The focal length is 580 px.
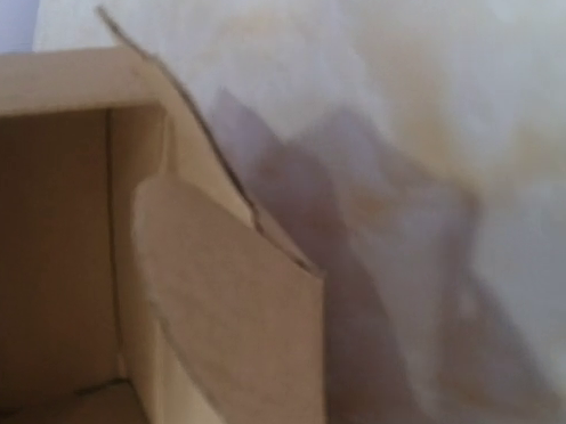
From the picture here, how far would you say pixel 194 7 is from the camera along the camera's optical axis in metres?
0.254

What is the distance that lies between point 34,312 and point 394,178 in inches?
6.22

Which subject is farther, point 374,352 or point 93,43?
point 93,43

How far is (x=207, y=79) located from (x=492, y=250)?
0.503 feet

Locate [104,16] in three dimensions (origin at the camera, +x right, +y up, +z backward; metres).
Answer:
(-0.115, 0.125, -0.354)

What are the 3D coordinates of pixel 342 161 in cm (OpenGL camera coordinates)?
(1.7, 1.5, -16.8)

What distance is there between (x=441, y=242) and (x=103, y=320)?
16.0 centimetres

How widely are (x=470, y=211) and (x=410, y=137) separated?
0.089 feet

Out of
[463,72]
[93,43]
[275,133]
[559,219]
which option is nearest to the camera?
[559,219]

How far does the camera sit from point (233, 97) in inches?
8.70

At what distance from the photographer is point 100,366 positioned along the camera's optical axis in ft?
0.820

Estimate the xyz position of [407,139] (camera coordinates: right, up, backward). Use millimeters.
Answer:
(32, 19, -147)

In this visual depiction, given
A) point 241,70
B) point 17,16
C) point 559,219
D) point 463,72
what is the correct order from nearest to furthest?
point 559,219 < point 463,72 < point 241,70 < point 17,16

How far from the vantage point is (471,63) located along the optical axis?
130mm

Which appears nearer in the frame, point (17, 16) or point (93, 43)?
point (93, 43)

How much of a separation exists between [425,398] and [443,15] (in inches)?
3.79

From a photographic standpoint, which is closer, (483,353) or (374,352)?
(483,353)

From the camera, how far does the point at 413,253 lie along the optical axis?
0.145 metres

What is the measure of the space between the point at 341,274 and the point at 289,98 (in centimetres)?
6.2

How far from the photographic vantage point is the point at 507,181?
0.402ft

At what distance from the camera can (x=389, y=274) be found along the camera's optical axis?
152mm

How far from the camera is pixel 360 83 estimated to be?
16.2 centimetres

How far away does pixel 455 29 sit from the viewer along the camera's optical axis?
134 millimetres
